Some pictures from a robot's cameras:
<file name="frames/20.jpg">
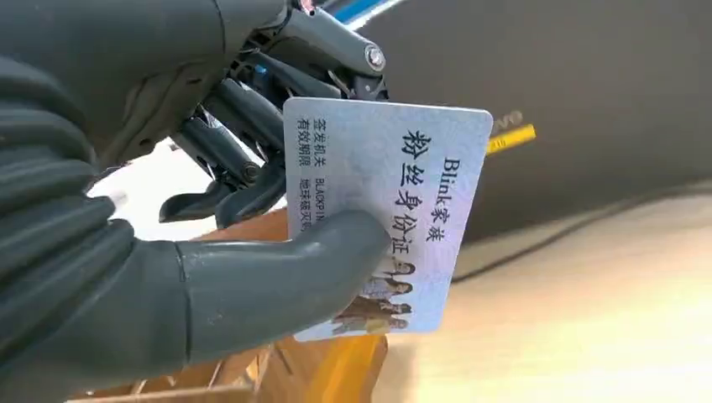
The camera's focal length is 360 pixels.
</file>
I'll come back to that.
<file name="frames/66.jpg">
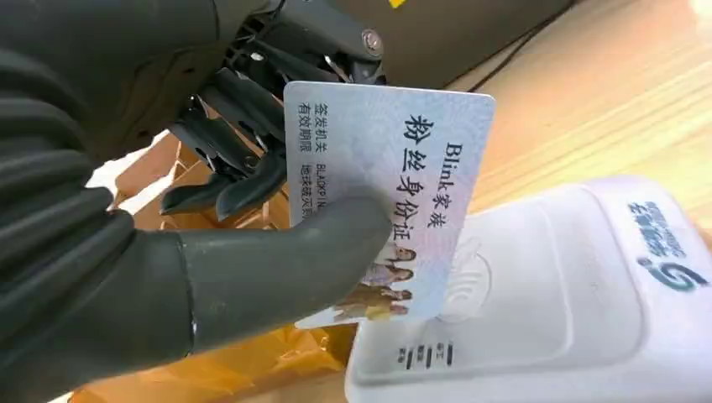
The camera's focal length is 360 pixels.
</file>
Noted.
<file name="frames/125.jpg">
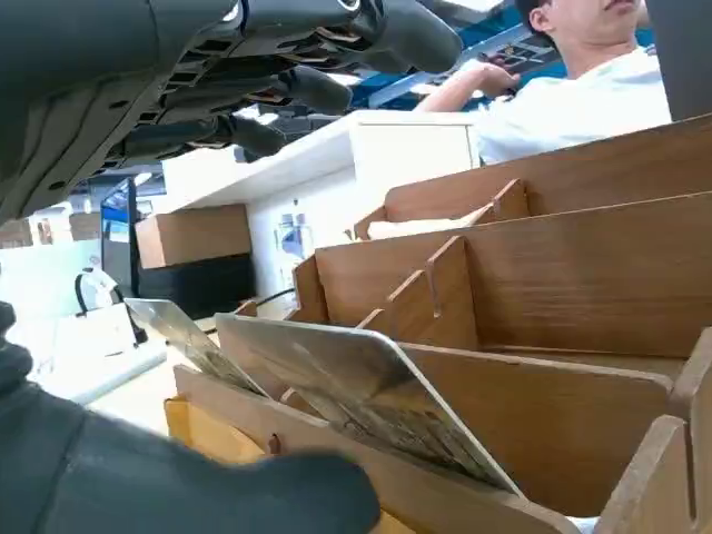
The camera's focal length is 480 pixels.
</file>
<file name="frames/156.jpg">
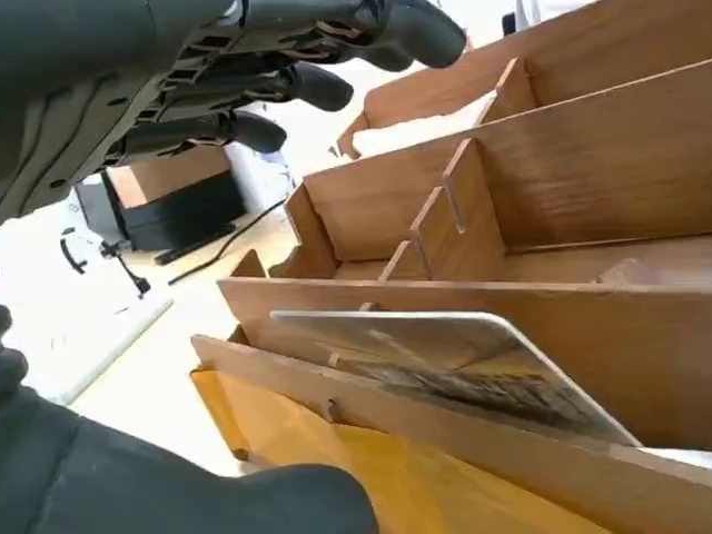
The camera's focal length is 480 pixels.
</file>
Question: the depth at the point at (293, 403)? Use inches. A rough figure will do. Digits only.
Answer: 6

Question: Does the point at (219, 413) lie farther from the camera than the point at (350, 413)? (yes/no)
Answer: Yes

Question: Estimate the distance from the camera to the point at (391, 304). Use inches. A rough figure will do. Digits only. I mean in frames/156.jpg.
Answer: 5

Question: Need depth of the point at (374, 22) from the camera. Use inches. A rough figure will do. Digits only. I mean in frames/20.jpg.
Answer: 10

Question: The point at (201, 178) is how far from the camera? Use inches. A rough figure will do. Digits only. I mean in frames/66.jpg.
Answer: 10

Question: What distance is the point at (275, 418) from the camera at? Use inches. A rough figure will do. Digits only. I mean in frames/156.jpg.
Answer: 7

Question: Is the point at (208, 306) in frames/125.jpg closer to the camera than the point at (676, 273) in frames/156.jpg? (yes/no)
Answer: No

